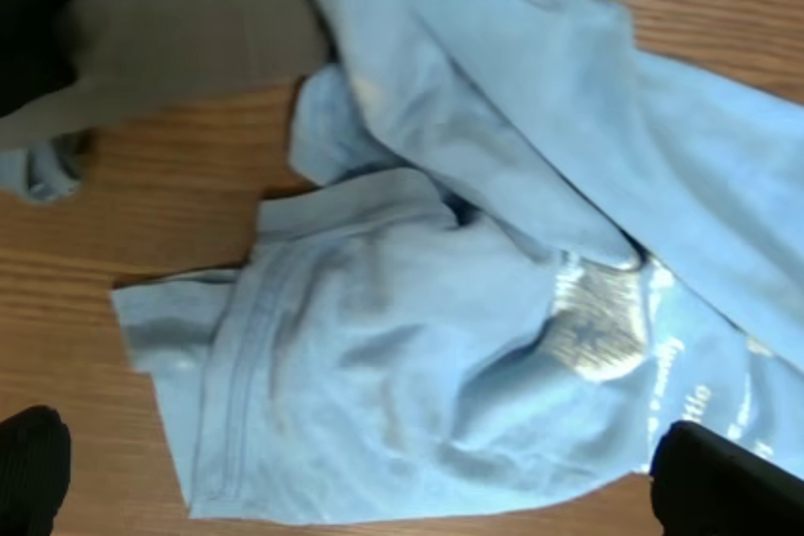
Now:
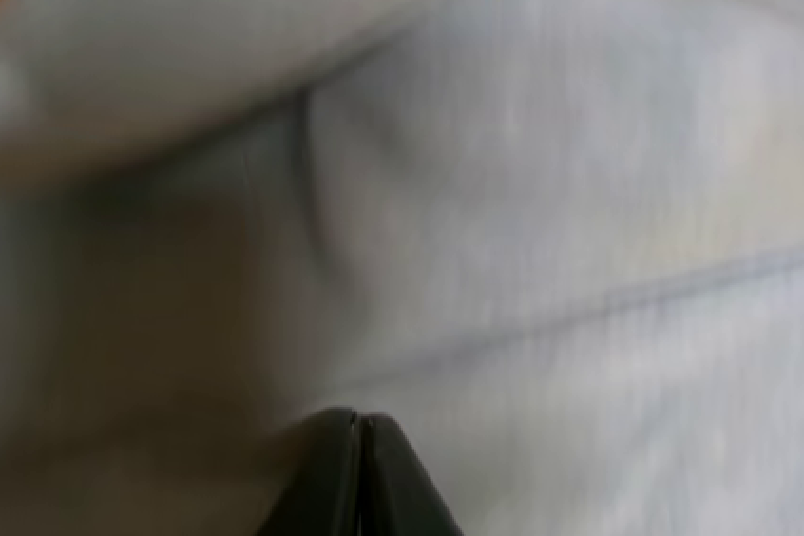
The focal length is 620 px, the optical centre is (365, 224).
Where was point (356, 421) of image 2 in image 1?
on the gripper
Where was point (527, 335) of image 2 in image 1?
out of view
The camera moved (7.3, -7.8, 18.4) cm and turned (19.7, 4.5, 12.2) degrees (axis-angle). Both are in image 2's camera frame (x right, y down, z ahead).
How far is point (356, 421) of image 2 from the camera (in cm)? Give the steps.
Same point in image 1: it moves with the camera, so can't triangulate
Depth ≈ 9.5 cm
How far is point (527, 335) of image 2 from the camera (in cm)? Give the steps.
Same point in image 1: out of view, so can't triangulate
Depth ≈ 10.8 cm
